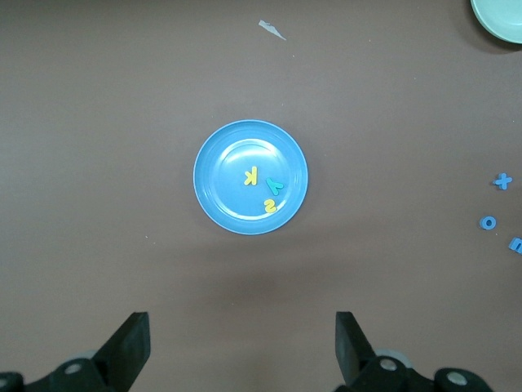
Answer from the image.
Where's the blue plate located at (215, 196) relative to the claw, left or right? left
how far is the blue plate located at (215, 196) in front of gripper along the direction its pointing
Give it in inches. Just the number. 15.7
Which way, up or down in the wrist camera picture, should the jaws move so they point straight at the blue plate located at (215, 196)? up
